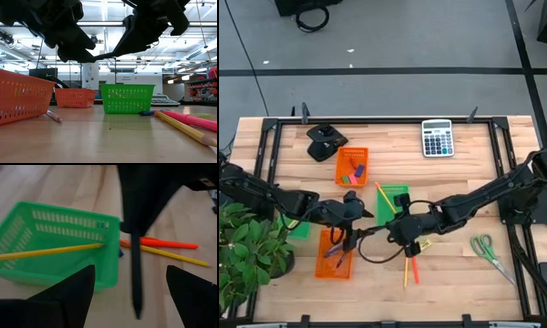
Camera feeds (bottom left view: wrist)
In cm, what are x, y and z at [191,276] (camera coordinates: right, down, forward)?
(4.8, 1.7, 8.0)

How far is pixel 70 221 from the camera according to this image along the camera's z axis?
0.781 feet

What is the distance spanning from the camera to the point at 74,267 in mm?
230

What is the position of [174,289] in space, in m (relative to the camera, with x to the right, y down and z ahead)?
(0.043, 0.027, 0.090)

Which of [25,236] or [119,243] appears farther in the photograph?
[25,236]

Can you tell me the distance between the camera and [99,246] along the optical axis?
0.251 metres

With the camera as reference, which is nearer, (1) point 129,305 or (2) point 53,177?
(1) point 129,305

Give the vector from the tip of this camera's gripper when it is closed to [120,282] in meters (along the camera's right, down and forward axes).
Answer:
(0.000, 0.035, 0.117)

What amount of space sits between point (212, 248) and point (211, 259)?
33 mm

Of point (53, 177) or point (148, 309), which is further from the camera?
point (53, 177)

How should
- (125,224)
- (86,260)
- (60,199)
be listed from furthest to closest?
1. (60,199)
2. (86,260)
3. (125,224)

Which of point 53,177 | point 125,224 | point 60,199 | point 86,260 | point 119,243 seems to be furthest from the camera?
point 53,177

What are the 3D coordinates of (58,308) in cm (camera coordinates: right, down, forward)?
(-1.9, 2.3, 5.7)

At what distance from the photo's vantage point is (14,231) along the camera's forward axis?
0.700ft

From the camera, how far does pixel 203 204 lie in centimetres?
39.4

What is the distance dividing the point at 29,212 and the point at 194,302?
0.792 ft

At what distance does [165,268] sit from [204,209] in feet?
0.823

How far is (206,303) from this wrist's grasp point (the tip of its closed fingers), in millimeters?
53

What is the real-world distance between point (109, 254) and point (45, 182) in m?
0.255

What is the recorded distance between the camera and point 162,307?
0.208 metres

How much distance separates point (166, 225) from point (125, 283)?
174 millimetres

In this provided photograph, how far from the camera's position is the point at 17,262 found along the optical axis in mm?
219

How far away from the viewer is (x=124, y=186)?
120 millimetres

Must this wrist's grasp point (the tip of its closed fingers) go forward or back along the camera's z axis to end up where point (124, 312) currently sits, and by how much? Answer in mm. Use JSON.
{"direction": "forward", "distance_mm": 91}

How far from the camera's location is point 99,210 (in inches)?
12.52

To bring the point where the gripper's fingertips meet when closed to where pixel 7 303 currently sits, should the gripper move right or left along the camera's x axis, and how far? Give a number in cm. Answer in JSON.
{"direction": "left", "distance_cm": 4.4}

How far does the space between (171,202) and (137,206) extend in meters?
0.304
